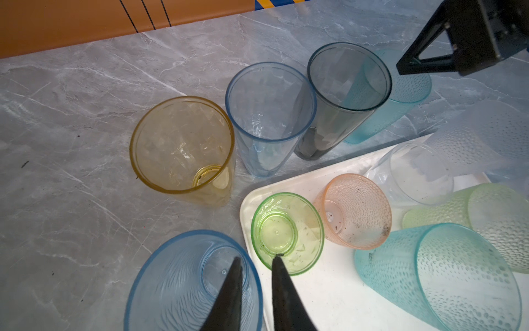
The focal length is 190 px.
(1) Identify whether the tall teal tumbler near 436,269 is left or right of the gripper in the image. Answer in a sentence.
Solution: Compared with the jaws, the tall teal tumbler near 436,269 is off to the right.
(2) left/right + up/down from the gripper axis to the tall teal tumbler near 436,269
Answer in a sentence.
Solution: Aligning the claw with the tall teal tumbler near 436,269 in the gripper frame takes 19.4cm right and 9.9cm down.
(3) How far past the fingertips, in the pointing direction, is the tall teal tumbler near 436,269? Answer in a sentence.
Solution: Moving straight along its axis, the tool tip reaches the level of the tall teal tumbler near 436,269 after 6.6cm.
